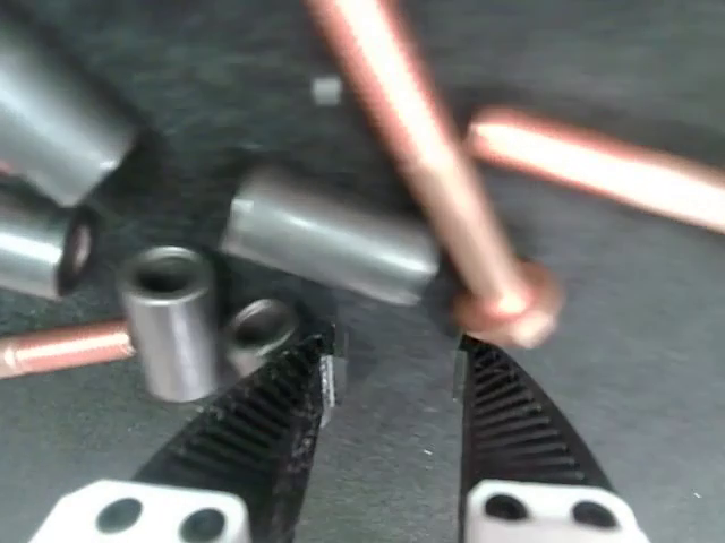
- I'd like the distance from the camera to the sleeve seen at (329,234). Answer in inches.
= 3.5
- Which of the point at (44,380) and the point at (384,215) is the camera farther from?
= point at (44,380)
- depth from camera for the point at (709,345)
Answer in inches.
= 5.0
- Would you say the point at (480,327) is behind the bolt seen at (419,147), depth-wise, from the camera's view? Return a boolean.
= true
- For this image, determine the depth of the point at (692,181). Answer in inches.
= 3.4
